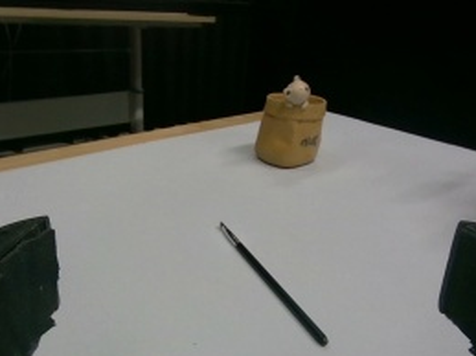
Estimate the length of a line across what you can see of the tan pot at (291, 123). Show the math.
True span ≈ 7.4 cm
Edges: (261, 124), (321, 135)
Span in the image = √((321 − 261)² + (135 − 124)²) = 61 px
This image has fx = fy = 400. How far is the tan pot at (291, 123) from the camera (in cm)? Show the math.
Distance = focal length × true span ÷ span in the image = 400 × 7.4 ÷ 61 = 48.5 cm
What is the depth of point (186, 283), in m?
0.279
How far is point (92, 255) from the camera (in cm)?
30.0
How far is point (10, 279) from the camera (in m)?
0.072
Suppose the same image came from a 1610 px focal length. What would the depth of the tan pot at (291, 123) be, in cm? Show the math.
Distance = focal length × true span ÷ span in the image = 1610 × 7.4 ÷ 61 = 195.3 cm
